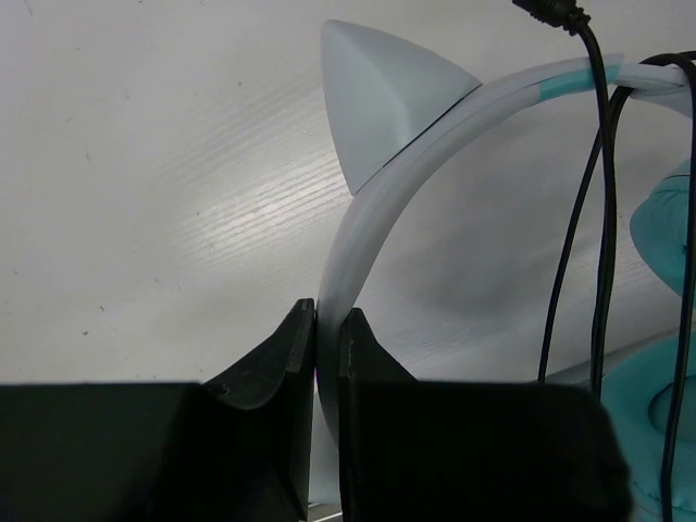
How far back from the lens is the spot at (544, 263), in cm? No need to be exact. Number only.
27
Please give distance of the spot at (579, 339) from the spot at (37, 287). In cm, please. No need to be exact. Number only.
39
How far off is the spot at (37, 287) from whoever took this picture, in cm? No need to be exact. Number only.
32
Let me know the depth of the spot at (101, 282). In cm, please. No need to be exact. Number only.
31
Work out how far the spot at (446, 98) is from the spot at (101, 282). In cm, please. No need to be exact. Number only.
29
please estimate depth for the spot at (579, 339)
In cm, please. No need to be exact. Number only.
28
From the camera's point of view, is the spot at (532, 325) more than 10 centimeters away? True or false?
true
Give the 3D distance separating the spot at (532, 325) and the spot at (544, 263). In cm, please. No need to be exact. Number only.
4
